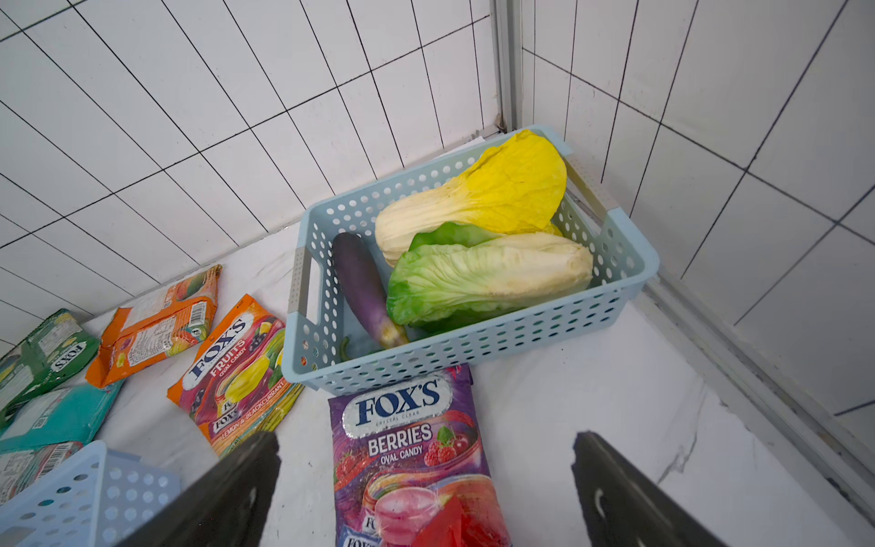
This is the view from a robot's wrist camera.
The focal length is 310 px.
claw tip to the basket at (588, 310) distance: 7.6 inches
